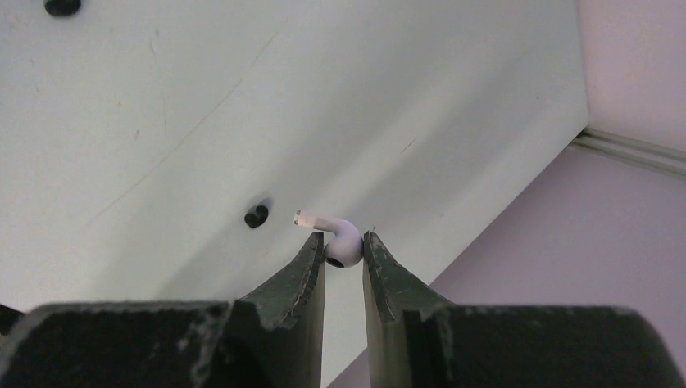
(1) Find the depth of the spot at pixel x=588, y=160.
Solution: 0.628 m
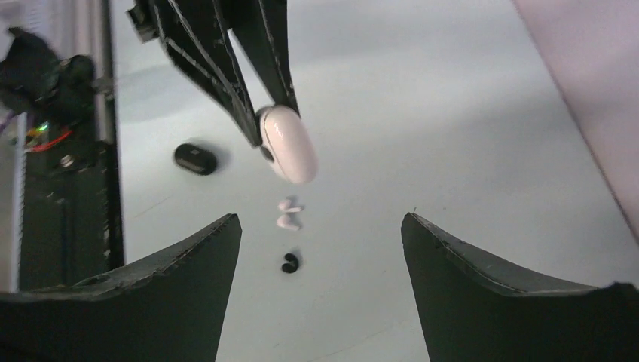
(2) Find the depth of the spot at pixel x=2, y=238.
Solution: 0.453 m
